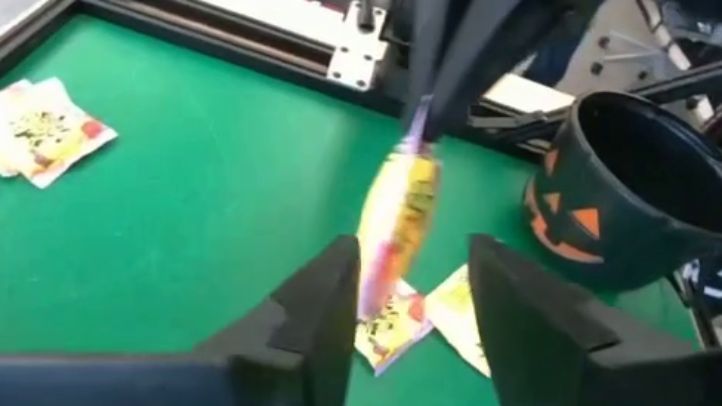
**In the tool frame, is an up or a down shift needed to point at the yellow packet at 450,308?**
down

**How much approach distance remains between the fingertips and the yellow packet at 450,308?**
0.249 m

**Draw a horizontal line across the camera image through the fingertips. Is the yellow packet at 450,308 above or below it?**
below

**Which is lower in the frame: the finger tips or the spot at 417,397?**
the spot at 417,397

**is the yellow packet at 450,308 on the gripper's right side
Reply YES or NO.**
YES

